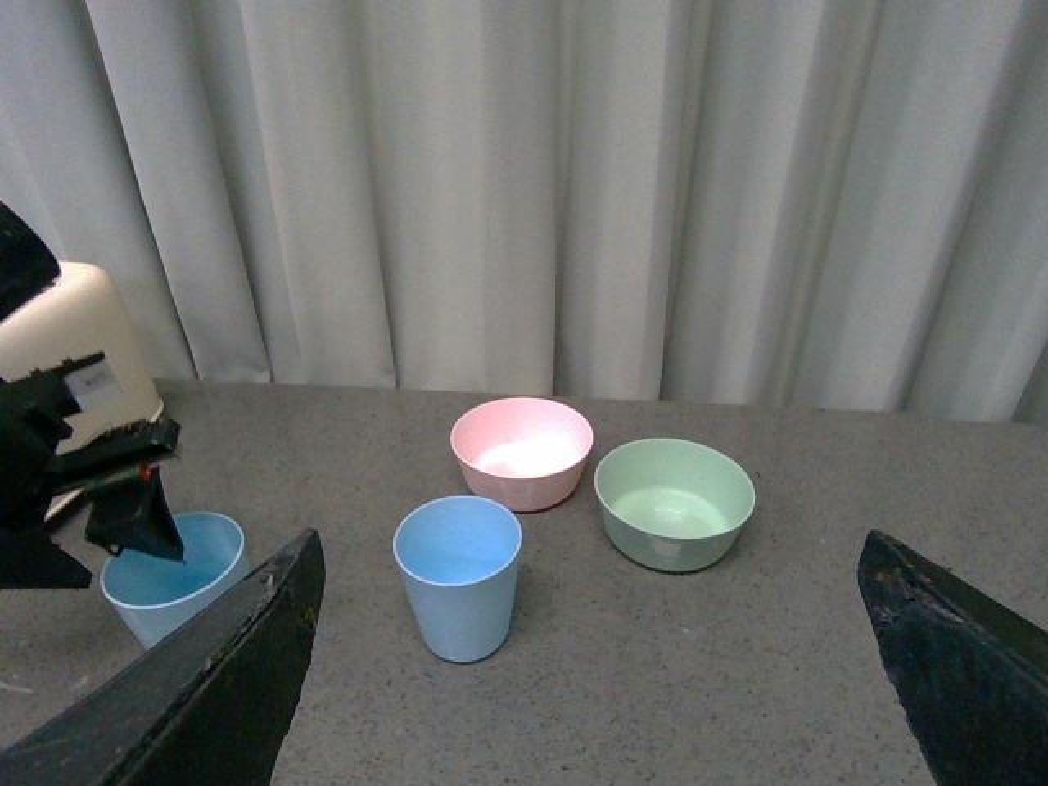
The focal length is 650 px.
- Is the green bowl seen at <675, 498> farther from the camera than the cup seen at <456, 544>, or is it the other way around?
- the green bowl
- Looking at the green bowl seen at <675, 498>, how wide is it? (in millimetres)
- 115 mm
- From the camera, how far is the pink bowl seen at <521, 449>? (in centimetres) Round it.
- 60 cm
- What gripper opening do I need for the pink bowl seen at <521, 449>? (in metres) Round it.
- 0.11 m
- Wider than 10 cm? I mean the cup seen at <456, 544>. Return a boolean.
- false
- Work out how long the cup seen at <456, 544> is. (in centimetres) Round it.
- 10 cm
